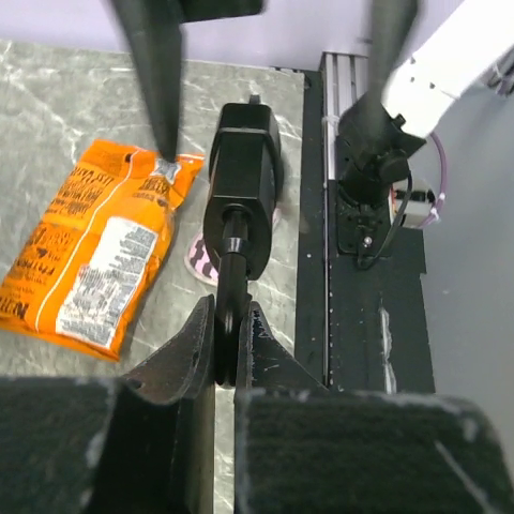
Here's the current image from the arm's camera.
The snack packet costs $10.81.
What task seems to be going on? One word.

Grasping

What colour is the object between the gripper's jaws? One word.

Black

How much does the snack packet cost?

$10.81

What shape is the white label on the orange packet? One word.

Rectangular

